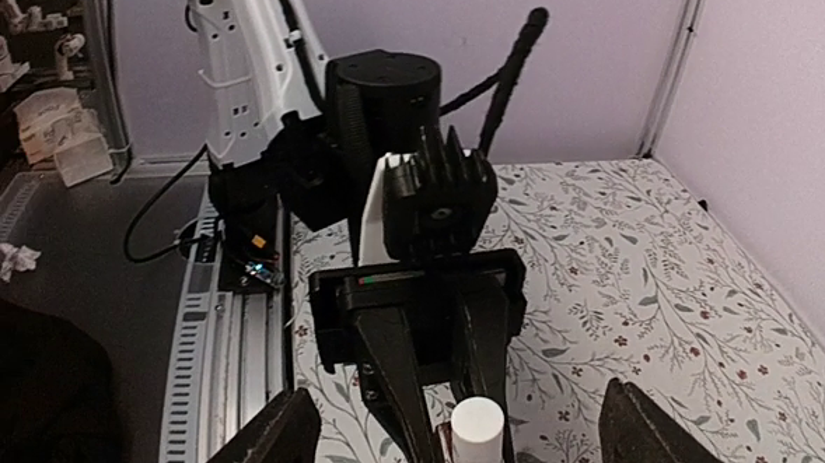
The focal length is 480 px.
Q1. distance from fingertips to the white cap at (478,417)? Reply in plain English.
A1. Straight-line range from the fingertips to the white cap at (478,417): 4.1 cm.

